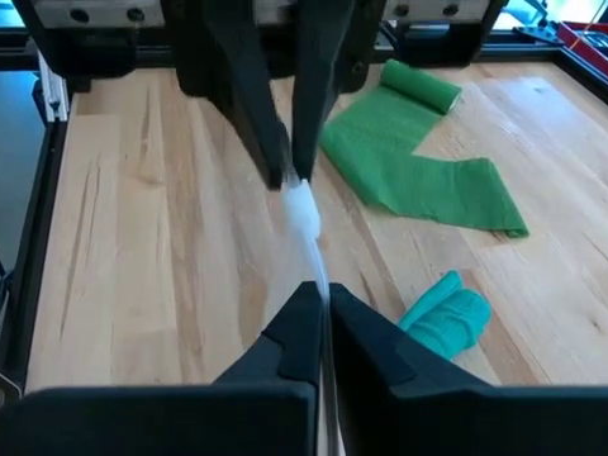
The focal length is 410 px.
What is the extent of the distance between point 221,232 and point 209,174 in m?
0.08

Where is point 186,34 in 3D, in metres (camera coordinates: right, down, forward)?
(-0.042, -0.068, 0.142)

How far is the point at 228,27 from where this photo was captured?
4.86 inches

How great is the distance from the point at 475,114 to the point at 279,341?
546 mm

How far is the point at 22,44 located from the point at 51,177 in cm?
23.9

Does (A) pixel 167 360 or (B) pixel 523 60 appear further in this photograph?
(B) pixel 523 60

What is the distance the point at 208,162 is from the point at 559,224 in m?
0.36

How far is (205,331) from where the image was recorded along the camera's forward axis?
29.1cm

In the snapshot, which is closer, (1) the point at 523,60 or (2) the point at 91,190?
(2) the point at 91,190

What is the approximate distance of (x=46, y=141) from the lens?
1.305 feet

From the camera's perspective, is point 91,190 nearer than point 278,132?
No

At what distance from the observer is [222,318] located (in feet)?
0.98

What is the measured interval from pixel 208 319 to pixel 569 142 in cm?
49.5

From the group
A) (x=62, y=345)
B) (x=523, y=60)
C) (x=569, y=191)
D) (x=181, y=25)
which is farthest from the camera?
(x=523, y=60)

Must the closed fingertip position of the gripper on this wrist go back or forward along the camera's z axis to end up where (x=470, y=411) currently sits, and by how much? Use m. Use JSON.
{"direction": "back", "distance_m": 0.072}

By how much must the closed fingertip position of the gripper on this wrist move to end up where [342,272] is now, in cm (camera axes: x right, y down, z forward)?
(2.6, 1.9, 23.4)

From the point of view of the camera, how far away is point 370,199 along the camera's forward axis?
400mm

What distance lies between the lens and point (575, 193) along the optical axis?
1.505 ft

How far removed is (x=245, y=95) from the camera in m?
0.12

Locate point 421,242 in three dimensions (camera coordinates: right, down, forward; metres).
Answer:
(0.106, 0.013, 0.378)

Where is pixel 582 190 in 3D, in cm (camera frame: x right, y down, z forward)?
(30.6, -4.1, 46.4)

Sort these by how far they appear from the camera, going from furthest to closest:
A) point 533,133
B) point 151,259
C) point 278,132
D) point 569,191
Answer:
point 533,133 > point 569,191 > point 151,259 > point 278,132

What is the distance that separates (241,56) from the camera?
121mm

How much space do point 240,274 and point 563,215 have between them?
337 mm

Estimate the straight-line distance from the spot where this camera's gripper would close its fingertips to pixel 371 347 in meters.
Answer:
0.04

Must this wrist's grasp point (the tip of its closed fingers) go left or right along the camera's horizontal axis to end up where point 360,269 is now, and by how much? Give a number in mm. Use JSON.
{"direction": "right", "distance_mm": 42}

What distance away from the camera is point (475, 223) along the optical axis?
1.314 ft
